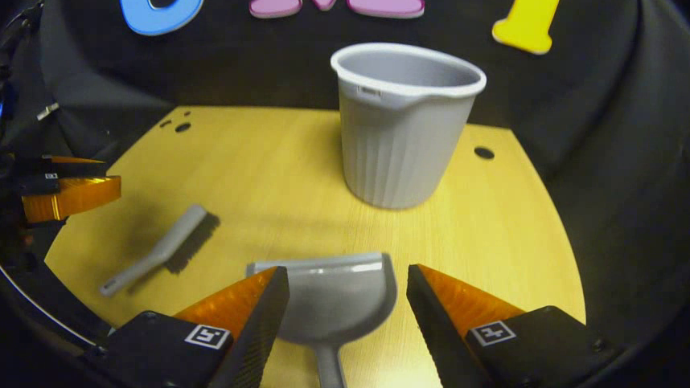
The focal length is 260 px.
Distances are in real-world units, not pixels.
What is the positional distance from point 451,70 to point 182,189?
21.68 inches

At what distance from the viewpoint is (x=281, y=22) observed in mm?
395

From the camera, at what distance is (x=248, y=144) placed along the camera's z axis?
1.766 feet

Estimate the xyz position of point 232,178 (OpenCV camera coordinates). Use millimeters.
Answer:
(-222, -29, 473)

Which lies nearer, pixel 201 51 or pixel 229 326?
pixel 229 326

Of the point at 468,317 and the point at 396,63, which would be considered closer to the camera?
the point at 468,317

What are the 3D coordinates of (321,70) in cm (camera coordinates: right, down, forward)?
(-5.2, -30.5, 50.1)

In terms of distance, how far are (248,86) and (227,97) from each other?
0.255 feet

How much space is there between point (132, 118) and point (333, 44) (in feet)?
2.104

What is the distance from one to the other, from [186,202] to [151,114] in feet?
1.422

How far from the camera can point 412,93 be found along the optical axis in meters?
0.224

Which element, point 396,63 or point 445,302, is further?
point 396,63

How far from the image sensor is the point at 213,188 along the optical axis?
0.457 m

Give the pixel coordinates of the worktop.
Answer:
(518,221)

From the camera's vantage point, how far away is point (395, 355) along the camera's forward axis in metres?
0.266

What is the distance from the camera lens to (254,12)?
0.365 m

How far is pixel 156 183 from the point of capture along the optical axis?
1.507 ft

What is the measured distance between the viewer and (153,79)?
1.657ft
